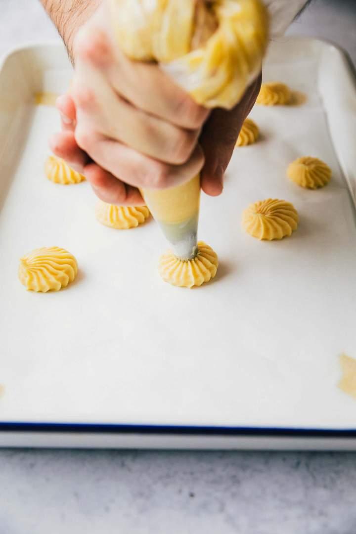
Is the piped dough rosette seen at x=189, y=267 small enough across to fit a 9.9 centimeters opening? Return a boolean.
True

What's the distance from my viewpoint to the piped swirl of dough seen at x=47, y=269?
55.4 centimeters

Give your best guess for how wide the metal piping tip is.
2.5 centimeters

For this image, determine the depth of the piped dough rosette seen at x=189, y=267.
55.8 centimeters

